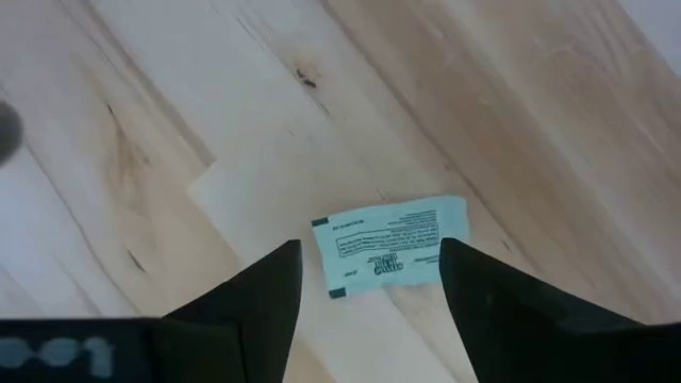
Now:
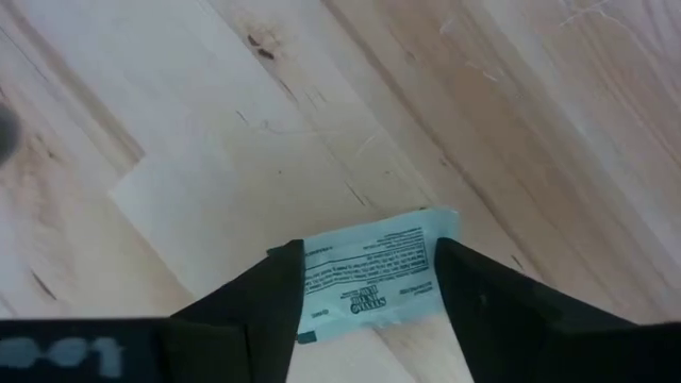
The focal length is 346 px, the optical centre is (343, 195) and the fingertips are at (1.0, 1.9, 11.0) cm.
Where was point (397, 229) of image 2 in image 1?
[416, 210]
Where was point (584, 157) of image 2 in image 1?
[560, 165]
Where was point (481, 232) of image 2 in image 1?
[478, 222]
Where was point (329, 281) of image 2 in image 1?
[359, 248]
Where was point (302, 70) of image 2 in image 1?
[337, 95]
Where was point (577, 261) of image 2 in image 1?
[555, 246]
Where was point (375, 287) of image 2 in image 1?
[395, 254]
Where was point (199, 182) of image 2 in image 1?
[256, 179]
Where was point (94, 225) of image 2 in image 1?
[175, 213]
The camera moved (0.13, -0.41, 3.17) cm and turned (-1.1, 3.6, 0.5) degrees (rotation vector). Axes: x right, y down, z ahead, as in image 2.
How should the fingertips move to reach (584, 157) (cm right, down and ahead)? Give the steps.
In image 1: (560, 165)
Lens distortion: small
With the camera's turn undone = (560, 165) rotated by (1.1, -3.6, -0.5) degrees = (531, 158)
Shift in x = 531 - 584 = -53 px
Pixels from centre = 531 - 343 = 188 px
Depth = (focal length * move right - pixels from centre * move ahead) / shift = (346 * 0.13 - 188 * 3.17) / (-53) = (44.98 - 595.96) / (-53) = -550.98 / (-53) = 10.4 cm
Right of the camera: about 7.4 cm
Down from the camera: about -1.2 cm
From the fingertips = (right, down, depth) - fingertips = (7.4, -1.2, 10.4) - (1.0, 1.9, 11.0) = (6.4, -3.1, -0.6) cm
Would the fingertips close on that exact spot? no
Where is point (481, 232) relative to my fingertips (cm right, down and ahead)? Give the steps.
In image 1: (478, 222)
Lens distortion: small
With the camera's turn undone = (478, 222) rotated by (1.1, -3.6, -0.5) degrees = (454, 214)
Shift in x = 454 - 481 = -27 px
Pixels from centre = 454 - 343 = 111 px
Depth = (focal length * move right - pixels from centre * move ahead) / shift = (346 * 0.13 - 111 * 3.17) / (-27) = (44.98 - 351.87) / (-27) = -306.89 / (-27) = 11.4 cm
Right of the camera = (x - centre x) * depth / focal length = (481 - 343) * 11.4 / 346 = 4.5 cm
Down from the camera = (y - centre y) * depth / focal length = (232 - 195) * 11.4 / 346 = 1.2 cm
From the fingertips = (right, down, depth) - fingertips = (4.5, 1.2, 11.4) - (1.0, 1.9, 11.0) = (3.5, -0.7, 0.4) cm
Would the fingertips close on that exact spot? maybe
